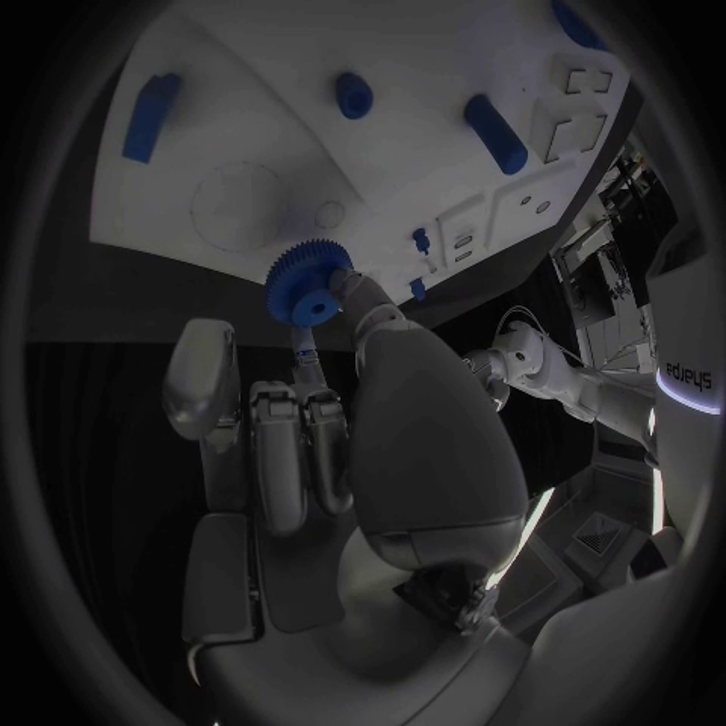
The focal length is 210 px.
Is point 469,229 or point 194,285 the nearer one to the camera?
point 194,285

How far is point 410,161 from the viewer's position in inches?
3.92

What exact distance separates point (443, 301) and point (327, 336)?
0.901ft

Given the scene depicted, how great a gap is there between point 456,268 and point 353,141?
0.837ft

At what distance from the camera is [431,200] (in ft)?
0.483

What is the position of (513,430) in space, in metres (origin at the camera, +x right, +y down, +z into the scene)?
(0.933, 0.328, 0.983)

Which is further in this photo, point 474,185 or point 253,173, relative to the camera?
point 474,185

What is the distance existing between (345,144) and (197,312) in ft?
0.613

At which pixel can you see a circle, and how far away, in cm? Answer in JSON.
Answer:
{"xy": [238, 206], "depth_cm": 9.9}

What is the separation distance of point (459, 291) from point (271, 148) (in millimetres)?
423

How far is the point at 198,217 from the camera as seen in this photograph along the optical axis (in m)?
0.090

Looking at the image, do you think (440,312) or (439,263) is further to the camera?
(440,312)

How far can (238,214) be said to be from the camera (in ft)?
0.338

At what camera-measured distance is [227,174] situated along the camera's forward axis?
3.10 inches

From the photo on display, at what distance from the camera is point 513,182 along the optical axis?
0.132m

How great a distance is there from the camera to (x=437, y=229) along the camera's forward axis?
0.609 feet

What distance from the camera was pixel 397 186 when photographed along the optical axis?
4.67 inches

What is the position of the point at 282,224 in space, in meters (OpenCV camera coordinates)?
(-0.053, -0.078, 0.126)
